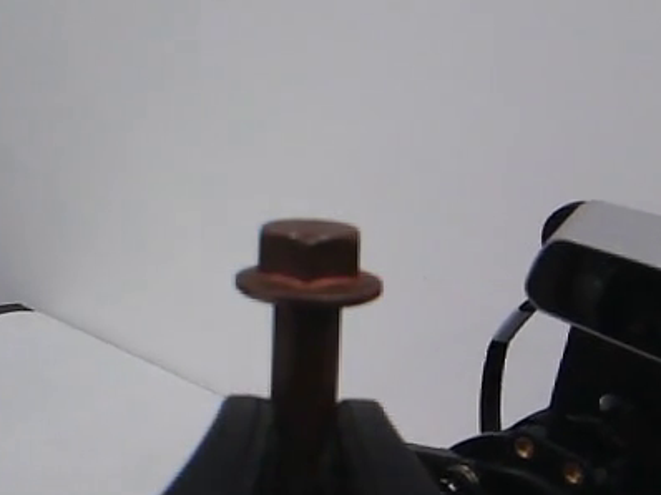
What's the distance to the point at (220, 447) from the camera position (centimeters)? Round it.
Somewhere near 10 cm.
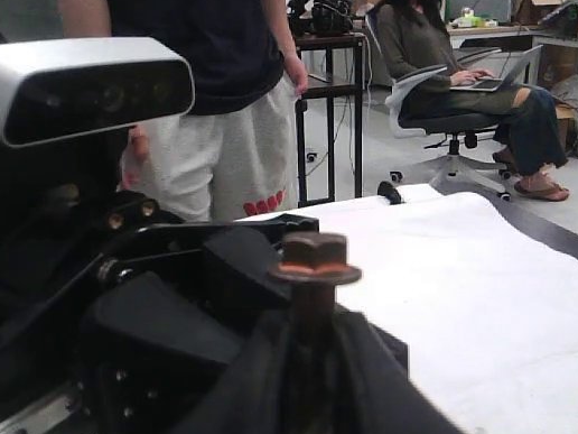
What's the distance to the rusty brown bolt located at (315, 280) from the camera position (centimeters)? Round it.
Somewhere near 11 cm.
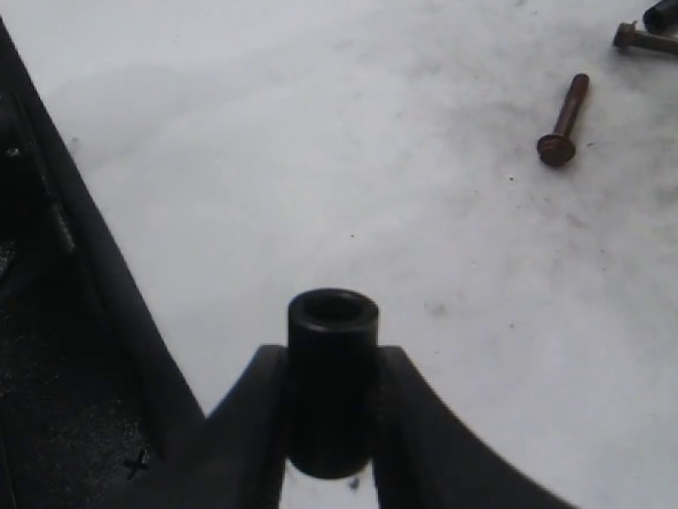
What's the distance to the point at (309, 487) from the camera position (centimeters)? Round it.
Somewhere near 25 cm.
